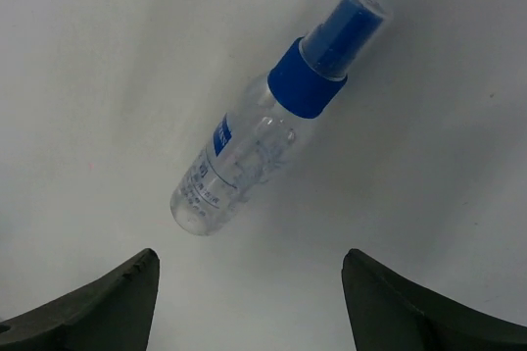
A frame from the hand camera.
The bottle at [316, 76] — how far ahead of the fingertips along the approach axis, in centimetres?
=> Approximately 2.3 centimetres.
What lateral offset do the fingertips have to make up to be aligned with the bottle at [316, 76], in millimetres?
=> Right 21 millimetres.
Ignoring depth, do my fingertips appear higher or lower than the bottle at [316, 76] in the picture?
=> Lower.
